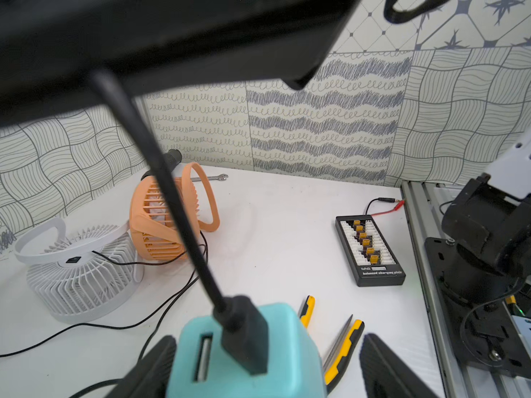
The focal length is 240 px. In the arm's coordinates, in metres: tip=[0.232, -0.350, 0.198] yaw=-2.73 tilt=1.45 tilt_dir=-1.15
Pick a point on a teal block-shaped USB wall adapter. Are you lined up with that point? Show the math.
Teal block-shaped USB wall adapter: at (281, 393)
Going straight down, the gripper lands at: (270, 348)
Gap right in the image ≈ 0.004 m
Gap up in the image ≈ -0.023 m
Image right, in the arm's axes = (cos(yaw), sin(yaw)) = (cos(-2.73), sin(-2.73)) = (-0.916, -0.400)
Image up, in the arm's axes = (-sin(yaw), cos(yaw)) = (0.400, -0.916)
Move = gap right × image right + gap up × image up = 0.004 × (-0.916, -0.400) + (-0.023) × (0.400, -0.916) = (-0.013, 0.019) m
Goal = tip + move = (0.232, -0.350) + (-0.013, 0.019) = (0.219, -0.331) m
Length of the move = √((-0.013)² + 0.019²) = 0.023 m
Lined up (within 0.02 m)? 0.023 ≥ 0.02, so no
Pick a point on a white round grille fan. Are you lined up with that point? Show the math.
White round grille fan: at (78, 272)
Going straight down, the gripper lands at: (270, 348)
Gap right in the image ≈ -0.263 m
Gap up in the image ≈ 0.174 m
Image right, in the arm's axes = (cos(yaw), sin(yaw)) = (cos(-2.73), sin(-2.73)) = (-0.916, -0.400)
Image up, in the arm's axes = (-sin(yaw), cos(yaw)) = (0.400, -0.916)
Move = gap right × image right + gap up × image up = -0.263 × (-0.916, -0.400) + 0.174 × (0.400, -0.916) = (0.311, -0.054) m
Goal = tip + move = (0.232, -0.350) + (0.311, -0.054) = (0.543, -0.404) m
Length of the move = √(0.311² + (-0.054)²) = 0.316 m
Lined up (within 0.02 m)? 0.316 ≥ 0.02, so no
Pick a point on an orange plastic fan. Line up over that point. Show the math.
Orange plastic fan: at (156, 224)
Going straight down, the gripper lands at: (270, 348)
Gap right in the image ≈ -0.164 m
Gap up in the image ≈ 0.220 m
Image right, in the arm's axes = (cos(yaw), sin(yaw)) = (cos(-2.73), sin(-2.73)) = (-0.916, -0.400)
Image up, in the arm's axes = (-sin(yaw), cos(yaw)) = (0.400, -0.916)
Move = gap right × image right + gap up × image up = -0.164 × (-0.916, -0.400) + 0.220 × (0.400, -0.916) = (0.238, -0.136) m
Goal = tip + move = (0.232, -0.350) + (0.238, -0.136) = (0.470, -0.486) m
Length of the move = √(0.238² + (-0.136)²) = 0.274 m
Lined up before the move (within 0.02 m)? 0.274 ≥ 0.02, so no
